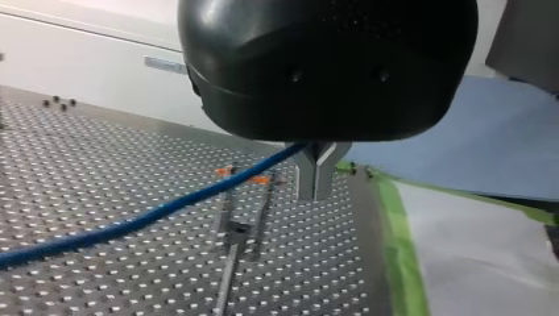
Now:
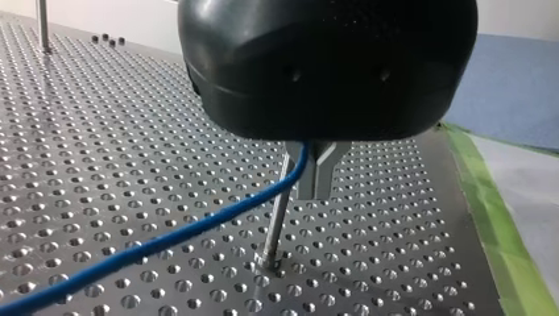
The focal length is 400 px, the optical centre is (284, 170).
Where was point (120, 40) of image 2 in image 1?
[71, 102]
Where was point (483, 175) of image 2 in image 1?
[403, 234]
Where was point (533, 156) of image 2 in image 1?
[452, 203]
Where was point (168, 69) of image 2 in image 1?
[120, 135]
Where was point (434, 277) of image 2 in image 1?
out of view
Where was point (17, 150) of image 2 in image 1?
out of view
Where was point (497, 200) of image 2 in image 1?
[413, 262]
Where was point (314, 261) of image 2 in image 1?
out of view
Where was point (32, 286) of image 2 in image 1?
out of view
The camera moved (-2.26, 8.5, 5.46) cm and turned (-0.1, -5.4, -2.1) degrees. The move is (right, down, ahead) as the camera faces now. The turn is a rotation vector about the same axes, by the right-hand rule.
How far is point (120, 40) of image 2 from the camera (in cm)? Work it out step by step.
Same point in image 1: (71, 102)
Lens distortion: small
Without the rotation = (71, 102) rotated by (0.1, 5.4, 2.1) degrees = (120, 97)
Shift in y = 97 - 40 = 57 px
Pixels from centre = 97 - 170 = -73 px
Depth = (focal length * move down - pixels from centre * move ahead) / shift = (400 * 8.5 - (-73) * 5.46) / 57 = (3400 - (-398.58)) / 57 = 3798.58 / 57 = 66.6 cm
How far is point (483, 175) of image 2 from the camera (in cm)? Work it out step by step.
Same point in image 1: (403, 234)
Lens distortion: small
Without the rotation = (403, 234) rotated by (0.1, 5.4, 2.1) degrees = (443, 241)
Shift in y = 241 - 175 = 66 px
Pixels from centre = 241 - 170 = 71 px
Depth = (focal length * move down - pixels from centre * move ahead) / shift = (400 * 8.5 - 71 * 5.46) / 66 = (3400 - 387.66) / 66 = 3012.34 / 66 = 45.6 cm
